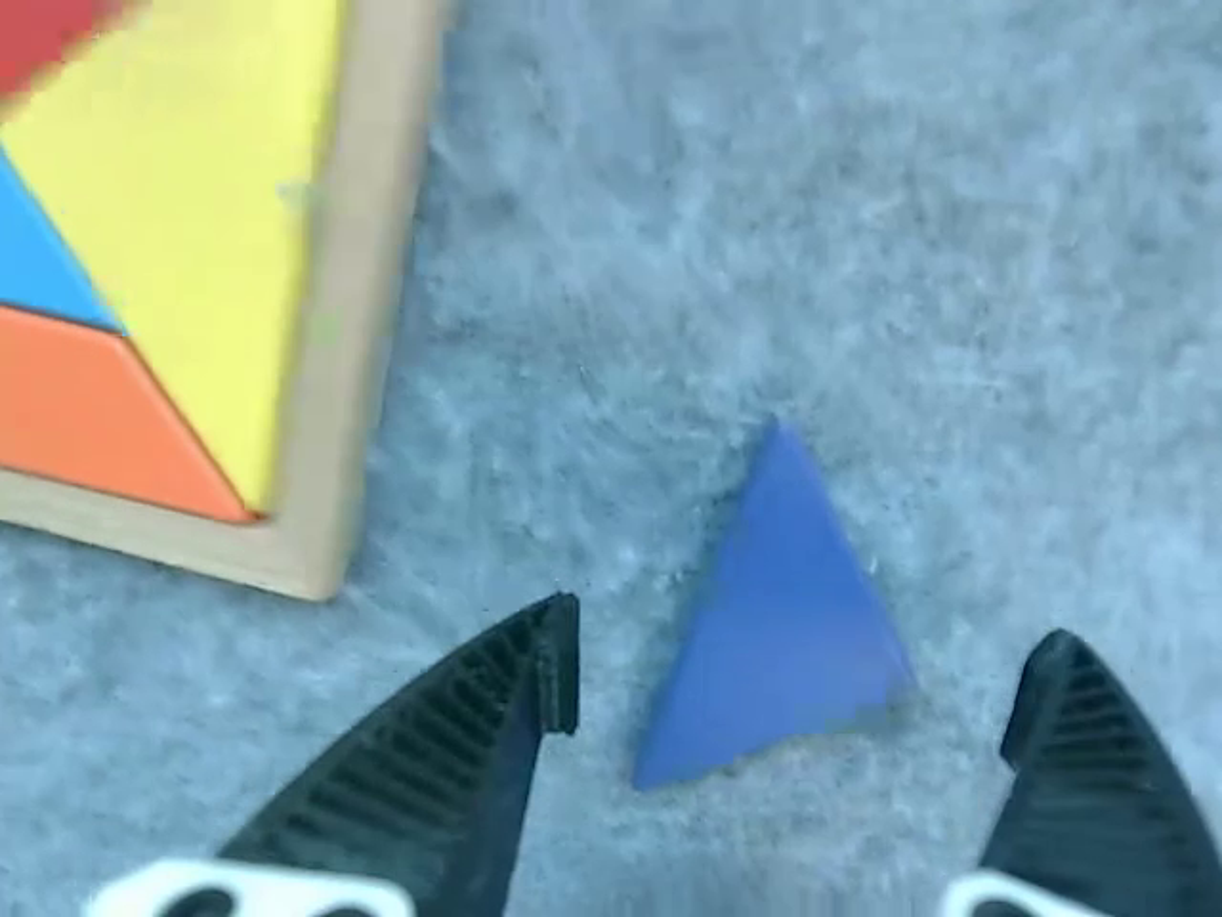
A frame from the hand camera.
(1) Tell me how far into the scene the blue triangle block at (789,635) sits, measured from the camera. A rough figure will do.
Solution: Roughly 13 cm.
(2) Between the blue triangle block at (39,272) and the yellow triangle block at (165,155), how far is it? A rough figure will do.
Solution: Roughly 3 cm.
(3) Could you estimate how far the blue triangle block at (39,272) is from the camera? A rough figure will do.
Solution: Roughly 13 cm.
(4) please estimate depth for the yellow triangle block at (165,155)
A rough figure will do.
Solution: Roughly 12 cm.
